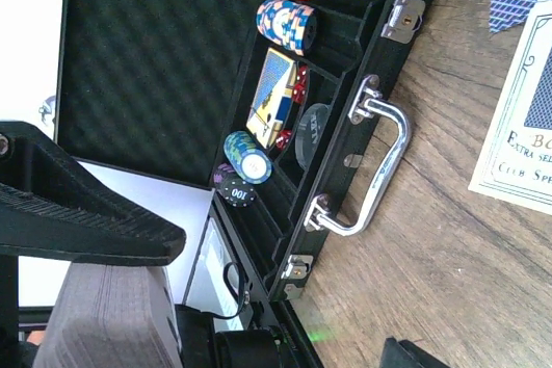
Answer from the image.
Query: Were the photo reflected across its horizontal midline, where would the card seen at (524, 167) end up, left or right? Return JSON.
Result: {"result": "right"}
Query: First claim: the metal handle seen at (369, 103) is closer to the camera than the card seen at (524, 167). Second claim: the card seen at (524, 167) is closer to the camera than the metal handle seen at (369, 103). Which should be accepted, the first claim or the second claim? Return JSON.
Result: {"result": "the second claim"}
Query: In the camera image, which way does the gripper travel when it goes straight from the card seen at (524, 167) over to the metal handle seen at (369, 103): left or right? Return JSON.
Result: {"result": "left"}
Query: In a re-render with exponential distance fog, which would show stronger contrast, the metal handle seen at (369, 103) or the card seen at (524, 167)? Return JSON.
Result: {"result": "the card"}
